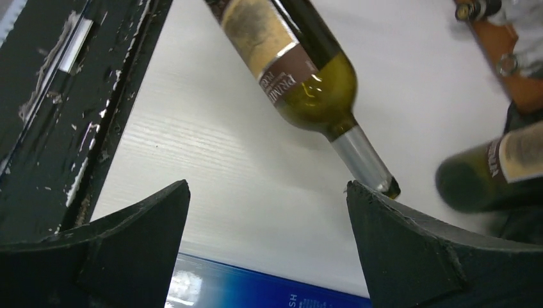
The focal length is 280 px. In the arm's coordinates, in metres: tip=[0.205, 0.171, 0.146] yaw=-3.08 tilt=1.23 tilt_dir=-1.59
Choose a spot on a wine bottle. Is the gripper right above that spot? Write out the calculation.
Wine bottle: pixel (276, 30)
Spot straight below the gripper: (236, 216)
Offset right in the picture ~ 0.010 m
Offset up in the picture ~ 0.123 m
Picture right, in the arm's axes = (cos(yaw), sin(yaw)) = (cos(-3.08), sin(-3.08)) = (-0.998, -0.062)
Picture up, in the arm's axes = (-sin(yaw), cos(yaw)) = (0.062, -0.998)
Move = offset right * picture right + offset up * picture up = 0.010 * (-0.998, -0.062) + 0.123 * (0.062, -0.998) = (-0.002, -0.123) m
Target = tip + move = (0.205, 0.171) + (-0.002, -0.123) = (0.203, 0.048) m
Length of the move = sqrt((-0.002)**2 + (-0.123)**2) = 0.123 m
Lined up (within 0.02 m)? 0.123 >= 0.02, so no
